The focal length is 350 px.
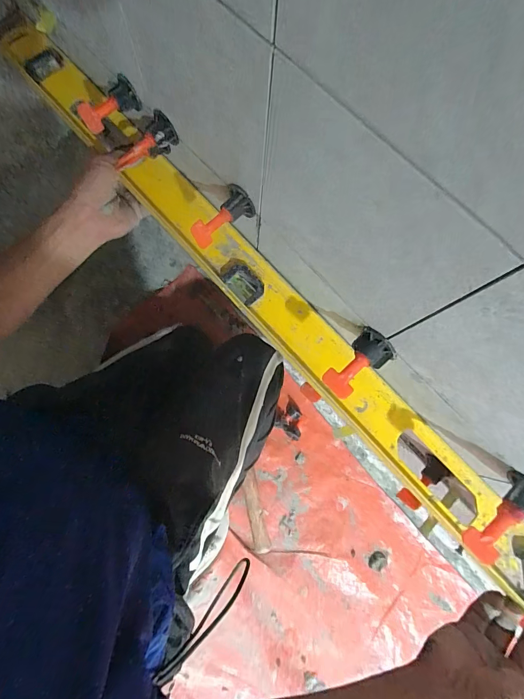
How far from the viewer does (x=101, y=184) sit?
334mm

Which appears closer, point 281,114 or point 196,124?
point 281,114

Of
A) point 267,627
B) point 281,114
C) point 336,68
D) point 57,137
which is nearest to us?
point 336,68

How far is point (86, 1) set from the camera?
0.27 metres

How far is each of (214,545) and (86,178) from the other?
0.67m

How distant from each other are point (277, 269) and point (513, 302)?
0.23m

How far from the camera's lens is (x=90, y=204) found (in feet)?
1.11

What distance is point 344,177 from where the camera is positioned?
0.19 metres

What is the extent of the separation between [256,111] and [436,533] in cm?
85.5

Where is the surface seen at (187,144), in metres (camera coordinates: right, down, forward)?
(-0.069, -0.190, 0.310)

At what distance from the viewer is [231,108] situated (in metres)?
0.22

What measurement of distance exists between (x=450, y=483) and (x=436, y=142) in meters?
0.38

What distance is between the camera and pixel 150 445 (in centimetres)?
50.2

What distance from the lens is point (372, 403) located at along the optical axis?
35.6 cm

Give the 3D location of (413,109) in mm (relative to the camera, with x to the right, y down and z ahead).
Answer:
(58, -92, 133)

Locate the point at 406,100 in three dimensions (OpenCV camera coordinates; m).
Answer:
(0.054, -0.095, 0.131)

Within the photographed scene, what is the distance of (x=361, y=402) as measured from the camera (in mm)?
355

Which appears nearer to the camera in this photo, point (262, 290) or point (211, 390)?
point (262, 290)

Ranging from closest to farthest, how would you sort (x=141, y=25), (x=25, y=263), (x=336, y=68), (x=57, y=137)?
(x=336, y=68)
(x=141, y=25)
(x=25, y=263)
(x=57, y=137)

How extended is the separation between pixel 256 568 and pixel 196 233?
686 mm

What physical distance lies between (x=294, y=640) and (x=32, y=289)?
803 mm

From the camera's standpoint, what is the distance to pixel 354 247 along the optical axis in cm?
22.9
